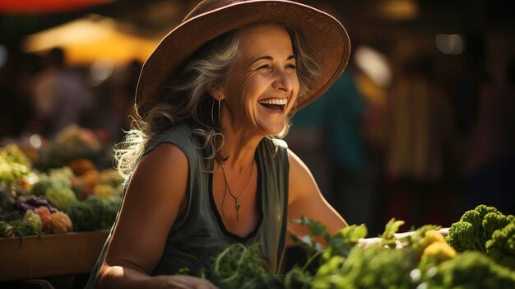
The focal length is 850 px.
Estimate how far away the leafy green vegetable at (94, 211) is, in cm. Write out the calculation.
Edges: (66, 212), (118, 209)
Real span ≈ 24.1 cm
Apparent span = √((118 − 66)² + (212 − 209)²) = 52 px
Depth = focal length × real span / apparent span = 850 × 24.1 / 52 = 393.9 cm
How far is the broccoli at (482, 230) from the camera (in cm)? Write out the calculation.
Edges: (496, 208), (457, 250)
Real span ≈ 17.7 cm
Apparent span = √((496 − 457)² + (250 − 208)²) = 57 px
Depth = focal length × real span / apparent span = 850 × 17.7 / 57 = 263.9 cm
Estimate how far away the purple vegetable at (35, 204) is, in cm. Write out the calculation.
Edges: (16, 208), (57, 209)
Real span ≈ 18.8 cm
Apparent span = √((57 − 16)² + (209 − 208)²) = 41 px
Depth = focal length × real span / apparent span = 850 × 18.8 / 41 = 389.8 cm
